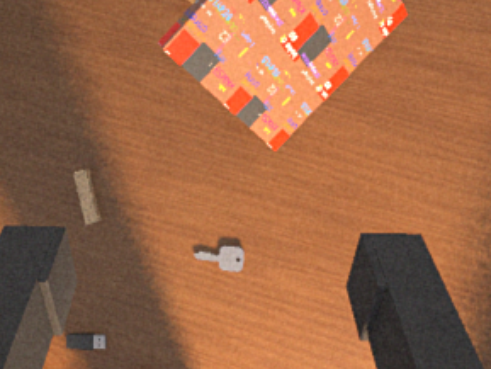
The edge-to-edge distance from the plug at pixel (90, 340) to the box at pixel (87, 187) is 103 millimeters.
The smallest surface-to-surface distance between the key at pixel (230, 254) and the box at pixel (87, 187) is 97 millimeters.
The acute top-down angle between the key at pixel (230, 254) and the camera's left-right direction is 4 deg.
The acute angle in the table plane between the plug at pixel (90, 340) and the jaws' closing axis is 4 deg.
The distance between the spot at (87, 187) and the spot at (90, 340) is 144 millimeters.
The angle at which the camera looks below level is 83 deg.
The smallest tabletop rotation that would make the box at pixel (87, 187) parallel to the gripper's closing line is 73 deg.
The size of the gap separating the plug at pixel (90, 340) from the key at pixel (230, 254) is 115 millimeters.
